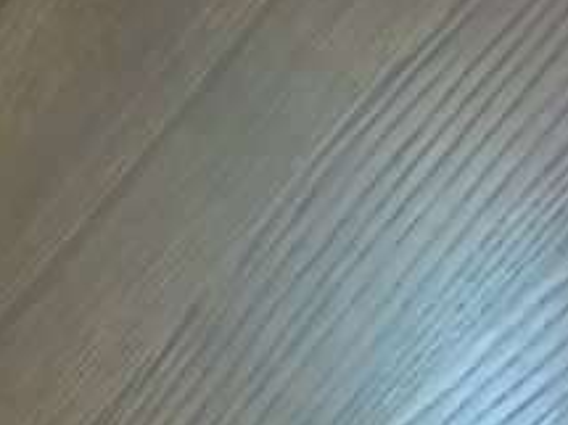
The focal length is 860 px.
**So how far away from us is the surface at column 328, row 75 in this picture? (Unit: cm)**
46.9 centimeters.

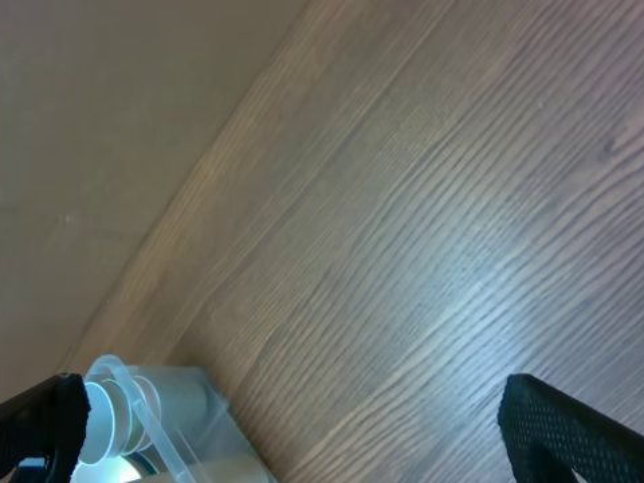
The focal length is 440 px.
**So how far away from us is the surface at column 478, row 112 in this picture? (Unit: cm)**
42.7 centimeters.

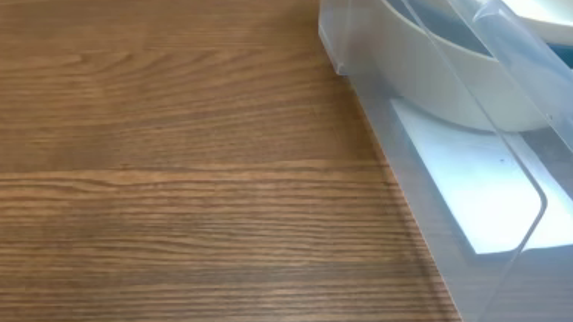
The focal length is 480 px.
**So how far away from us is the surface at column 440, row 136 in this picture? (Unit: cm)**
32.1 centimeters.

